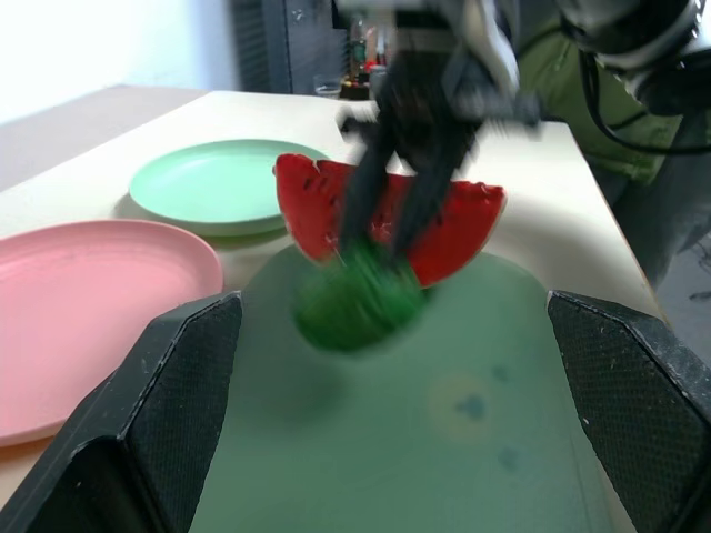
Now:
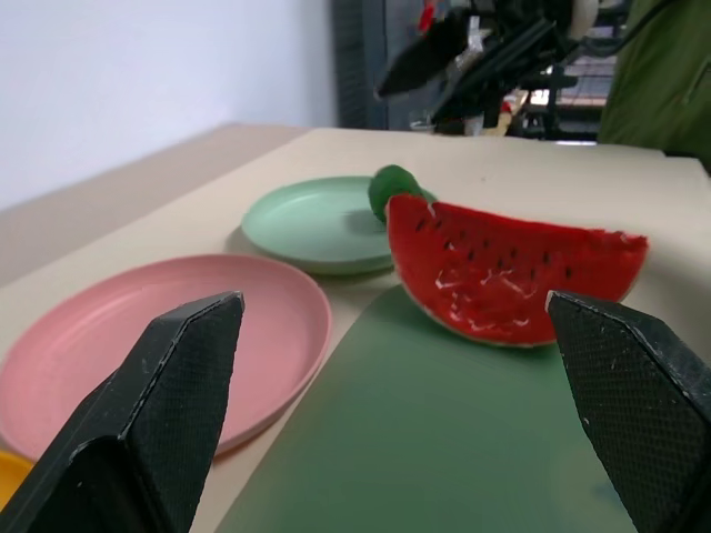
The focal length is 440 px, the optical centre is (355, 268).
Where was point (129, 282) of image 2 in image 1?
[0, 254]
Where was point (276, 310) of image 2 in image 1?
[167, 274]
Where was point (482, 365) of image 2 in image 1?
hidden
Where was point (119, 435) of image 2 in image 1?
on the gripper
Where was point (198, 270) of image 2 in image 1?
[81, 238]
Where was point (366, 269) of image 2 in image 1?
[260, 229]
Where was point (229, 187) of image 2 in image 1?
[116, 152]
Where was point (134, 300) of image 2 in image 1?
[8, 273]
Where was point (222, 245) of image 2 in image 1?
[110, 211]
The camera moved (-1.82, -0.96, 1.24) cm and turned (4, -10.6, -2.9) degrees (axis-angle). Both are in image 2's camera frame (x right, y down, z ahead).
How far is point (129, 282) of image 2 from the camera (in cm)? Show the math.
Same point in image 1: (0, 254)
Lens distortion: too large to triangulate
Depth by eye ≈ 35.6 cm
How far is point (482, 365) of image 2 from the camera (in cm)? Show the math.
Same point in image 1: hidden, so can't triangulate
Depth by eye ≈ 27.6 cm
